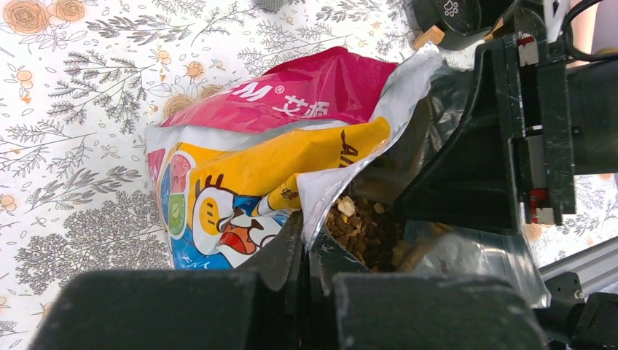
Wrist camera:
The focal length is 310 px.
Estimate depth: point (x=19, y=22). Reply in plain English.
Somewhere near 33.0 cm.
quick check: point (x=143, y=216) or point (x=230, y=243) closer to cam? Reply in plain English.
Point (x=230, y=243).
Which is further into the scene, point (x=583, y=95) or point (x=59, y=251)? Reply in plain English.
Point (x=59, y=251) is the farther one.
Estimate the distance between the camera and point (x=7, y=137). Reply in plain English.
Point (x=7, y=137) sits about 31.7 cm away.
